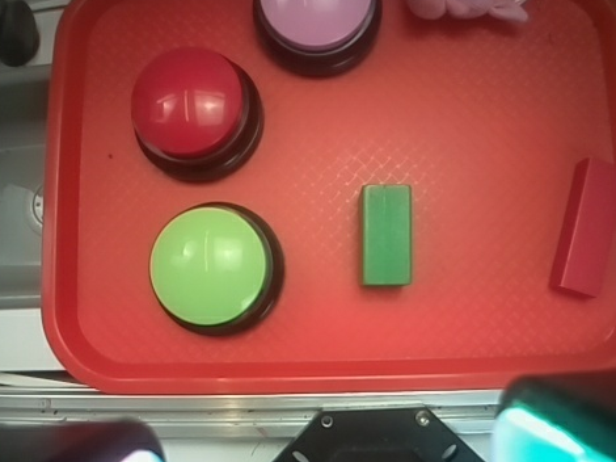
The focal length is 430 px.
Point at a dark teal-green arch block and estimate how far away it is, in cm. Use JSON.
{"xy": [387, 234], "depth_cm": 26.0}
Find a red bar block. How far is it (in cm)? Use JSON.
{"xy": [587, 226], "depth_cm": 27.7}
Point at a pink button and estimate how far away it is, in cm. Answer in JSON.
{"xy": [317, 7], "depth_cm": 26.2}
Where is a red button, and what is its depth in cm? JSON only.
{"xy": [194, 105], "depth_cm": 25.4}
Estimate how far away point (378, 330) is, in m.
0.29
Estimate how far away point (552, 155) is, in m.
0.29
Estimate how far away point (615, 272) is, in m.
0.29
